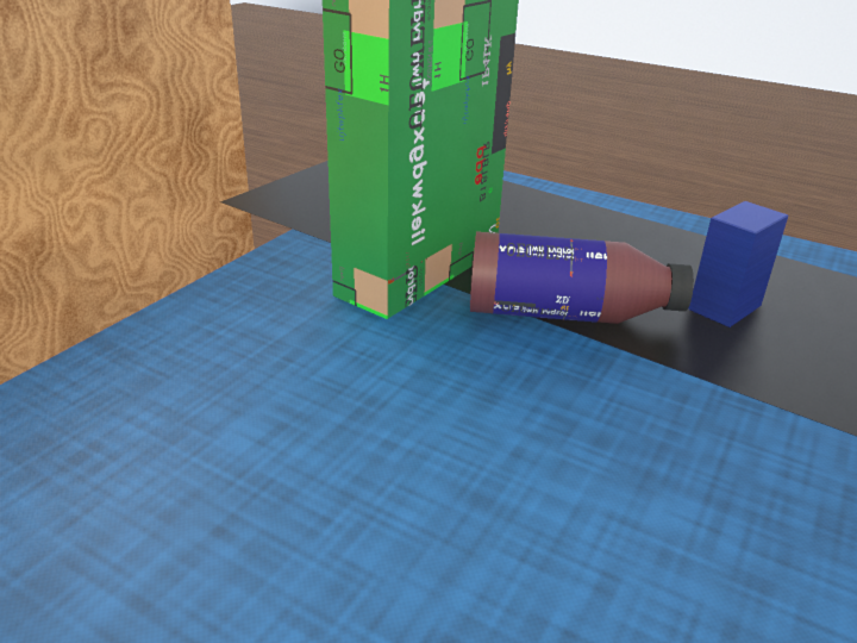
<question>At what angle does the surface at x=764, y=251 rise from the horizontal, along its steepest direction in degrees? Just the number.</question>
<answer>90</answer>
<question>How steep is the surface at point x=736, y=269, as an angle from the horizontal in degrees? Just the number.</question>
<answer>90</answer>
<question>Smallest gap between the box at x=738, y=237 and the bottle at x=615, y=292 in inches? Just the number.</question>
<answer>0.4</answer>
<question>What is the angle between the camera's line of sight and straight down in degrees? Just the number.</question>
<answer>59</answer>
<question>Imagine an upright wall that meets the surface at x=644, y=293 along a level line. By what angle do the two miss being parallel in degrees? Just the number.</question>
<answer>11</answer>
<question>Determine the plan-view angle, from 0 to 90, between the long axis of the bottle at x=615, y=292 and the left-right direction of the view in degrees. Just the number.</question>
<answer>6</answer>
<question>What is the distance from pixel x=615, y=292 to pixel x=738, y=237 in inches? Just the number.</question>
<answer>3.3</answer>
